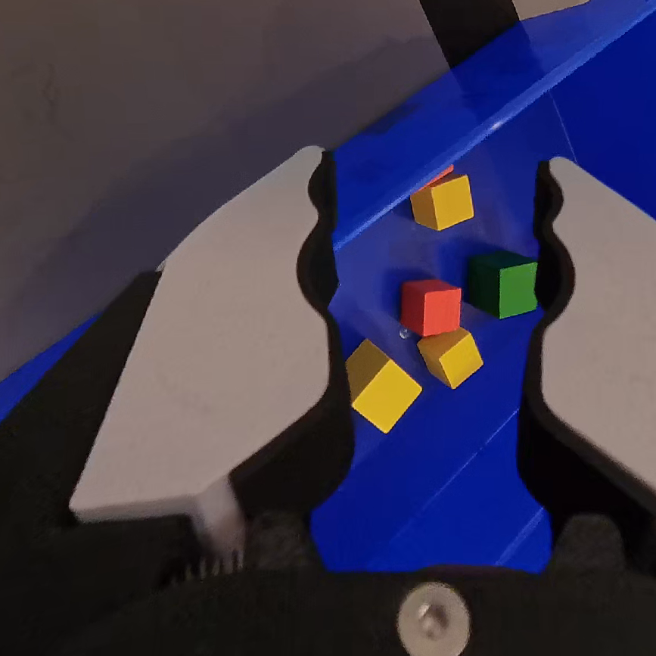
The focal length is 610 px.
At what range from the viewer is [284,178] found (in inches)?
4.52

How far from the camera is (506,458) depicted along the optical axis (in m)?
0.331

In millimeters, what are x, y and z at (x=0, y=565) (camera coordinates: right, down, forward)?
(-29, 20, 70)

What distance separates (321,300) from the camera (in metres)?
0.105

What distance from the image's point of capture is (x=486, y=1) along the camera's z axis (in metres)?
0.254

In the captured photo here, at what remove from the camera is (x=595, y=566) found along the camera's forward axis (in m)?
0.060

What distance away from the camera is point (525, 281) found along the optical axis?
283mm

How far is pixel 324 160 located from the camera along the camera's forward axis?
11.8 cm

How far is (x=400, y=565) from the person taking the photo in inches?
12.76

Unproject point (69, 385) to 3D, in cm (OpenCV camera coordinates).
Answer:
(-3.0, 0.5, 8.4)

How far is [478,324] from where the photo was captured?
0.316 m
